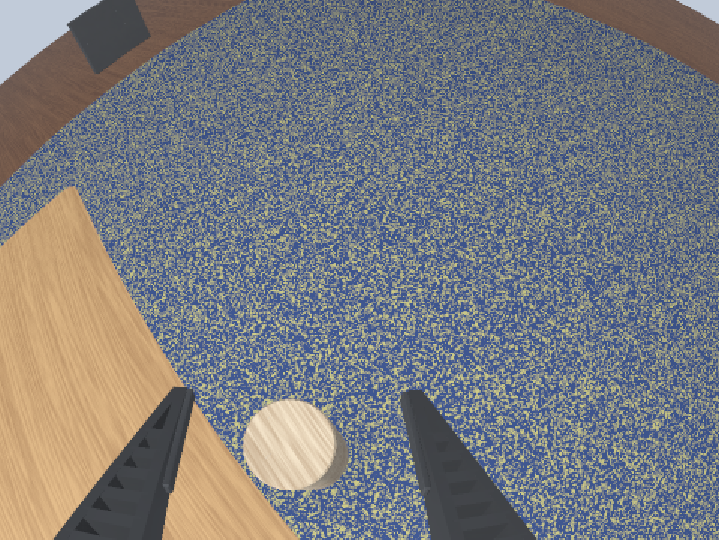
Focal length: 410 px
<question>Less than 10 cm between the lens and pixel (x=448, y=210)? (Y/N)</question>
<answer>N</answer>
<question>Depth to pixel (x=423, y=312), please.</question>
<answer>~17.2 cm</answer>
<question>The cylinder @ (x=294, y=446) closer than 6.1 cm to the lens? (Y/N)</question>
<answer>N</answer>
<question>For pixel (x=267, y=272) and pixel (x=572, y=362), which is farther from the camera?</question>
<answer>Pixel (x=267, y=272)</answer>
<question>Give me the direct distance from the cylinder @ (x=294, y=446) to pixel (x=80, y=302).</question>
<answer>~16.0 cm</answer>
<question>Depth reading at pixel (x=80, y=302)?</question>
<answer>~18.5 cm</answer>
